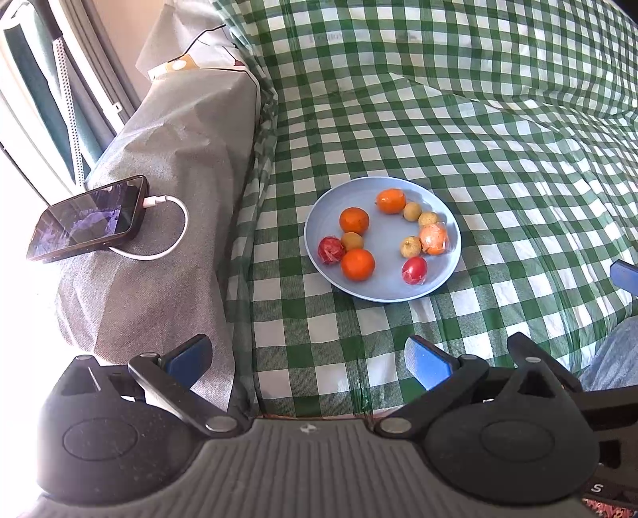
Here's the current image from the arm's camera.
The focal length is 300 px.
(1) Which is smaller in real life, the light blue plate @ 386,232 or the red fruit @ 331,250? Answer in JSON.
Solution: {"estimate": "red fruit"}
(2) Please say whether the phone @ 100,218 appears left or right of the light blue plate @ 386,232 in the photo. Answer in JSON.
Solution: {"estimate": "left"}
(3) Horizontal position check: is the phone right or left of the small orange fruit @ 357,263 in the image? Answer in JSON.
Solution: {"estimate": "left"}
(4) Which way, closer to the camera or farther from it, must the light blue plate @ 386,232 be carried to arrive at the phone? Answer in JSON.
Solution: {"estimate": "closer"}
(5) Considering the gripper fingers open to 8 cm, is the small orange fruit @ 357,263 too wide to fit between them? Answer in JSON.
Solution: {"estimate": false}
(6) If the phone were picked up and set down at the red fruit @ 331,250, which way would it have moved across the image: left or right? Answer in JSON.
Solution: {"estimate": "right"}
(7) Looking at the red fruit @ 331,250, would the phone have to come closer to the camera or go farther from it to end up there? Answer in JSON.
Solution: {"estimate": "farther"}
